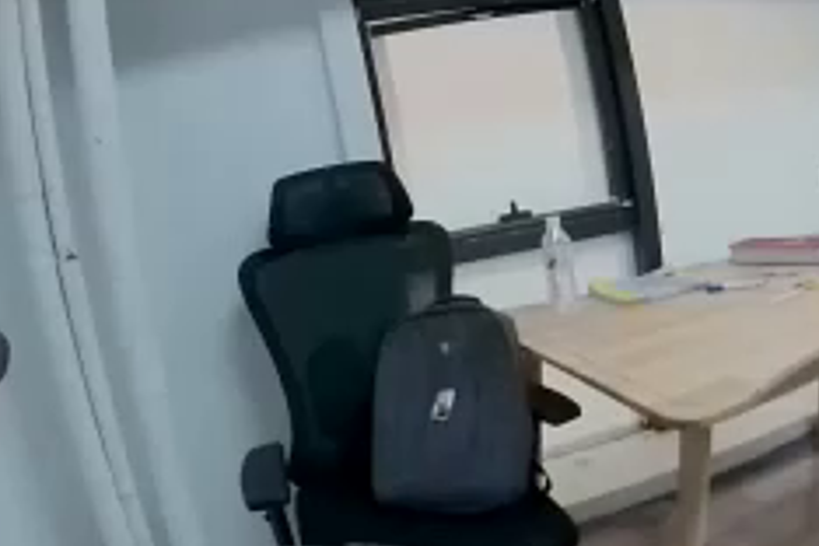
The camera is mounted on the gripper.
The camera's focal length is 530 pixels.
Q1. Can I get the width of the backpack? [centimeters] Round it. Return JSON.
A1. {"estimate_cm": 33}

